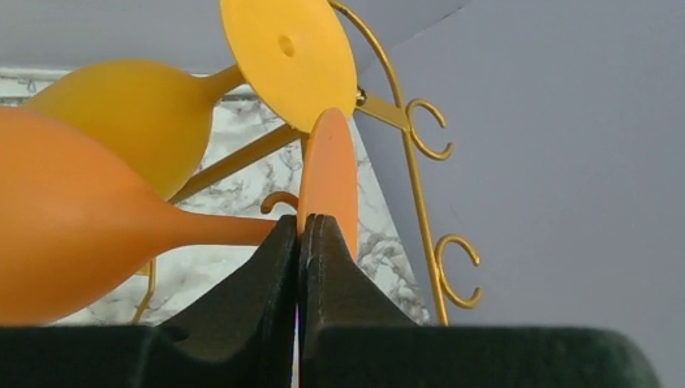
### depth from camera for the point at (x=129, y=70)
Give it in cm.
26.1 centimetres

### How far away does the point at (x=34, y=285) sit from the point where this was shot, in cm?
14.4 centimetres

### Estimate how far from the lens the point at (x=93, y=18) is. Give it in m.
0.466 metres

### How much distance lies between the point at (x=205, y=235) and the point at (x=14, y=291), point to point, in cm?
5.0 centimetres

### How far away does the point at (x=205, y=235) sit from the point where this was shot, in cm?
16.4 centimetres

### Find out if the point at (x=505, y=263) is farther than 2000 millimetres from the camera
no

